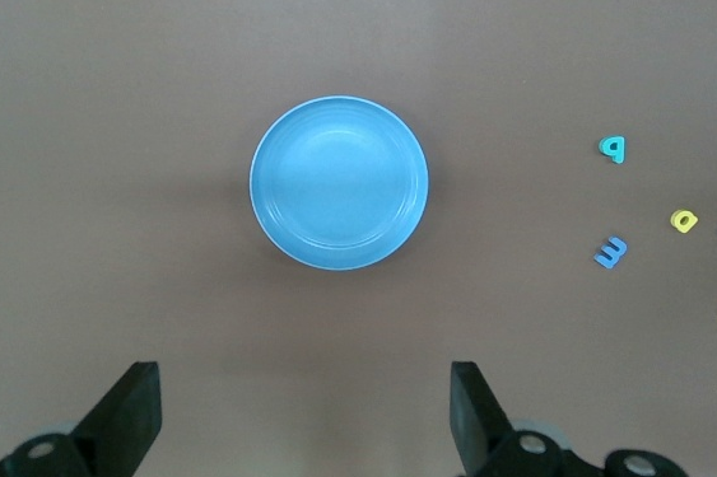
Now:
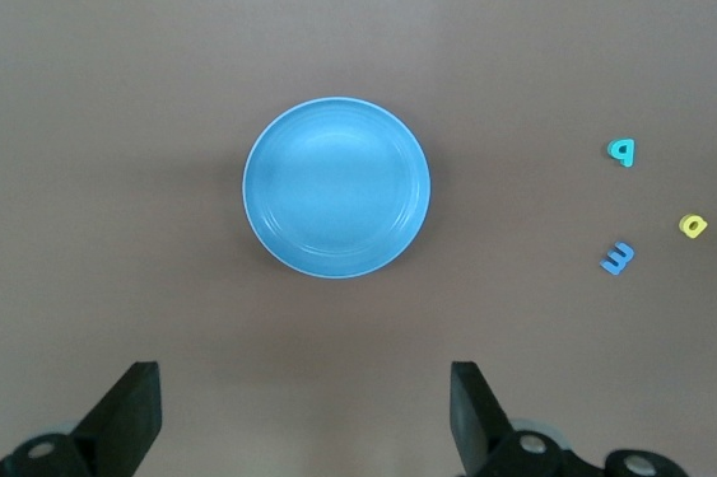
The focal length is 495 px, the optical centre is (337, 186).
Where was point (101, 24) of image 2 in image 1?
[118, 28]
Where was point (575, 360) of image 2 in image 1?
[571, 353]
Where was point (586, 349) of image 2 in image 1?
[582, 342]
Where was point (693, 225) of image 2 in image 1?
[684, 220]
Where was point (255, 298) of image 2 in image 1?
[261, 289]
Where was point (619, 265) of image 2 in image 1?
[613, 259]
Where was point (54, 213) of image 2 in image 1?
[71, 206]
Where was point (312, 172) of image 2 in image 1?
[316, 168]
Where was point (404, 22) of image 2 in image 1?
[402, 25]
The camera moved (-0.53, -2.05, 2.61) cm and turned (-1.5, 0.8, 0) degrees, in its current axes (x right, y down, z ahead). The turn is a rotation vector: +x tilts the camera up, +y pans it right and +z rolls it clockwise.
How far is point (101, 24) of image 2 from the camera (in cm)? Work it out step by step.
Same point in image 1: (118, 28)
Lens distortion: small
With the camera's turn undone = (118, 28) rotated by (1.5, -0.8, 0) degrees = (108, 13)
Parallax in y = 13 - 24 = -11 px
Pixels from centre = 13 - 186 = -173 px
Depth = (focal length * move down - pixels from centre * move ahead) / parallax = (495 * (-2.05) - (-173) * 2.61) / (-11) = (-1014.75 - (-451.53)) / (-11) = -563.22 / (-11) = 51.2 cm
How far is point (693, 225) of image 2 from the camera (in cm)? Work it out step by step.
Same point in image 1: (684, 220)
Lens distortion: small
With the camera's turn undone = (684, 220) rotated by (1.5, -0.8, 0) degrees = (673, 207)
Parallax in x = 673 - 693 = -20 px
Pixels from centre = 673 - 337 = 336 px
Depth = (focal length * move right - pixels from centre * move ahead) / parallax = (495 * (-0.53) - 336 * 2.61) / (-20) = (-262.35 - 876.96) / (-20) = -1139.31 / (-20) = 57.0 cm
